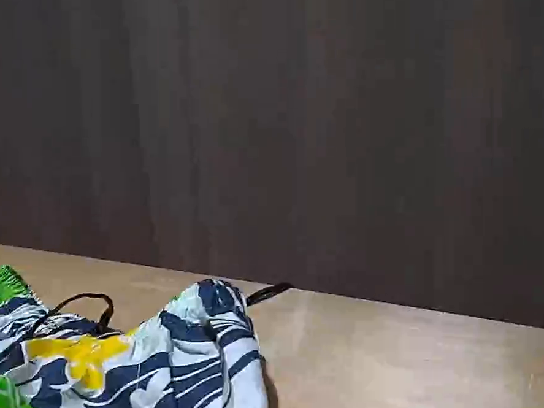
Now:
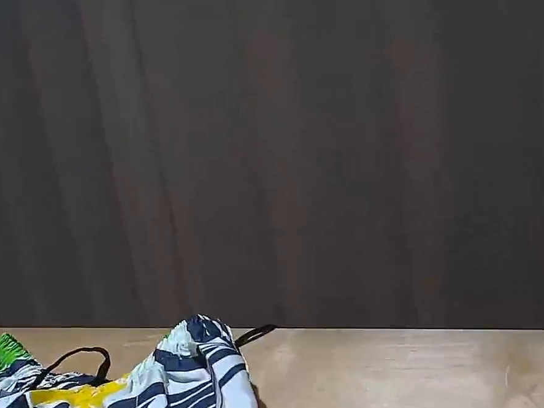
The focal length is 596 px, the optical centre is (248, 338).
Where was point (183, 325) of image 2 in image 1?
[195, 288]
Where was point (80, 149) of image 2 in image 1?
[100, 53]
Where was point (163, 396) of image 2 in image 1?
[167, 370]
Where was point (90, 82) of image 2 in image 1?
out of view
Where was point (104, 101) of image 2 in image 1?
[131, 5]
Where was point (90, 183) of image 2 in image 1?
[108, 91]
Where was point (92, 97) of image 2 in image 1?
out of view
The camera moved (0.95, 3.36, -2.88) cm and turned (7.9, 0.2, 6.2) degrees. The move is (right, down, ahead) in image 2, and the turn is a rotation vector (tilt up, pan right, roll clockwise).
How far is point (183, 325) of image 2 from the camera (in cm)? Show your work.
Match in image 1: (195, 288)
Lens distortion: small
With the camera's turn undone = (195, 288) rotated by (-7.9, -0.2, -6.2) degrees = (192, 376)
Disparity in y = 376 − 325 = 51 px
Pixels from centre = 376 − 338 = 38 px
Depth = (focal length × move down − pixels from centre × move ahead) ÷ disparity = (596 × 3.36 − 38 × (-2.88)) ÷ 51 = (2002.56 − (-109.44)) ÷ 51 = 2112 ÷ 51 = 41.4 cm
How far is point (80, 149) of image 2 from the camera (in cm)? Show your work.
Match in image 1: (100, 53)
Lens distortion: too large to triangulate
Estimated depth ≈ 132.0 cm
